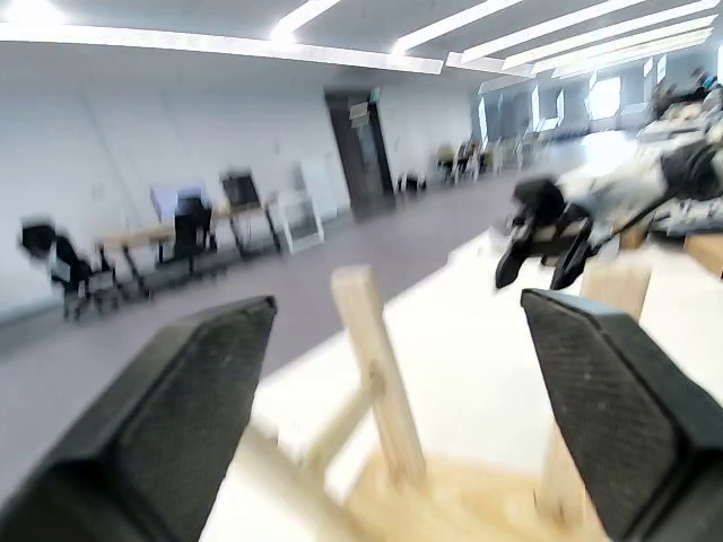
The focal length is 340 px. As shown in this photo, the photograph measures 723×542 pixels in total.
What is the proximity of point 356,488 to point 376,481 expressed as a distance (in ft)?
0.07

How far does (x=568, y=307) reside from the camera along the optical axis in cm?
7.7

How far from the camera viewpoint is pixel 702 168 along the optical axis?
333 mm

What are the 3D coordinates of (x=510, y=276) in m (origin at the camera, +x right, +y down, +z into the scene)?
(0.132, -0.013, 0.356)

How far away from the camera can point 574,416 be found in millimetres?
75

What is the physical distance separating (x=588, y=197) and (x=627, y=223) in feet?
0.19

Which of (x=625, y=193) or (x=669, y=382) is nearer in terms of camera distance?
(x=669, y=382)

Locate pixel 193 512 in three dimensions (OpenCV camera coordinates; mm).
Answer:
(-34, 41, 62)

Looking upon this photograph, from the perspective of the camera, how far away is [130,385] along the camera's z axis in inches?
2.18

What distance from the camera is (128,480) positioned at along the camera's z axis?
0.159 ft

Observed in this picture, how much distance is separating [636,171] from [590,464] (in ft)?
1.30

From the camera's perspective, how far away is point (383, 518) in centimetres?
30.2

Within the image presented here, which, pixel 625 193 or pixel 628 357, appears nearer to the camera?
pixel 628 357

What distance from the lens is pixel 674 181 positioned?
13.63 inches

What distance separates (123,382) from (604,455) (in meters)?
0.09

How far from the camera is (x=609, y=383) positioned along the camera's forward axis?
6.4cm

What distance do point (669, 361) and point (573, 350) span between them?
0.056 feet

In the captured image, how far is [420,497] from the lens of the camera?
0.32 meters

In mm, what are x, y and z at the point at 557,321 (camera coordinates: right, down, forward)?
(41, 8, 80)

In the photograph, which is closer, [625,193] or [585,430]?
[585,430]

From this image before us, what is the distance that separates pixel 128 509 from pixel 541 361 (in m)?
0.09
